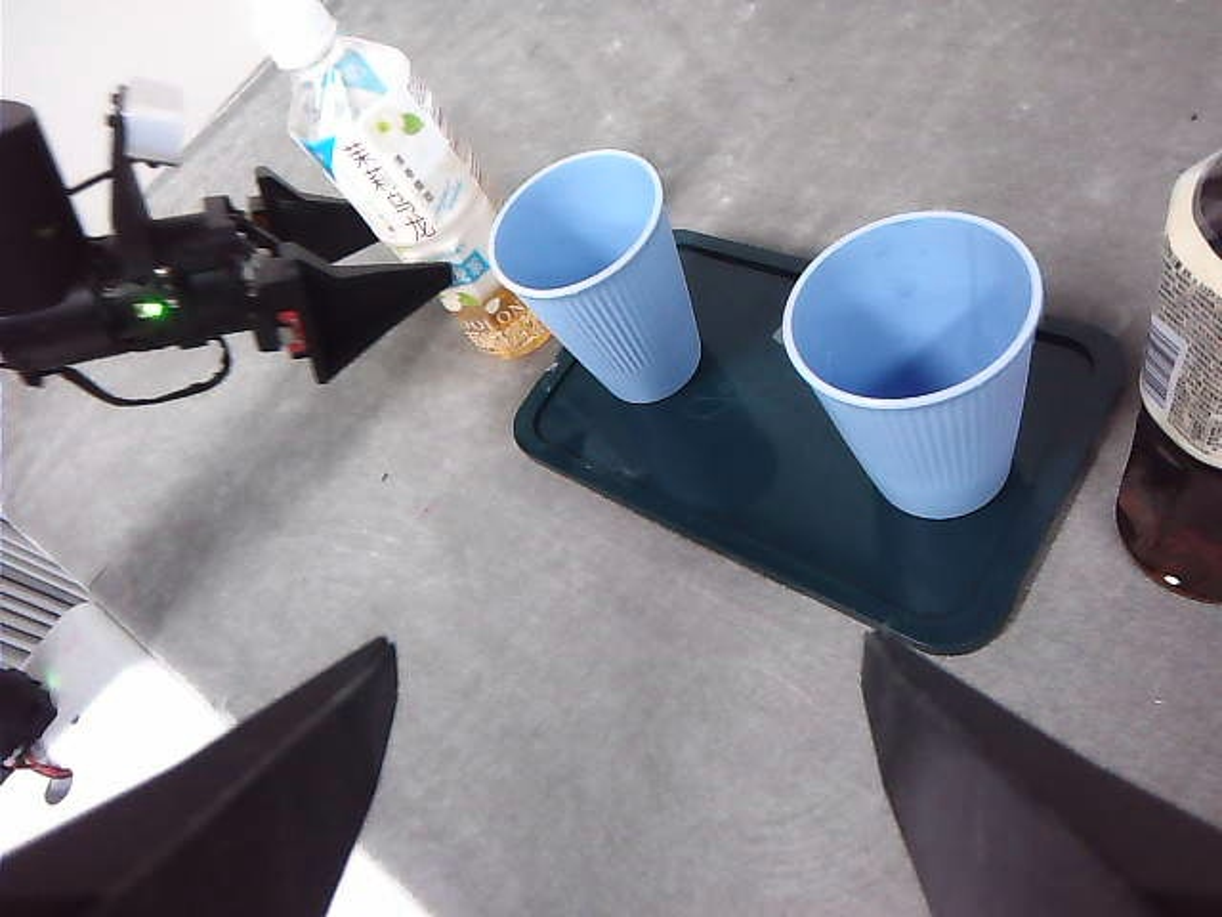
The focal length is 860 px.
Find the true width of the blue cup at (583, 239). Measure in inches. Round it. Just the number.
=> 3
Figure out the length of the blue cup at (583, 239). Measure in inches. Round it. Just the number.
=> 5
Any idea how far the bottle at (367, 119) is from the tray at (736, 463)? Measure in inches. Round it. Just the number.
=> 9
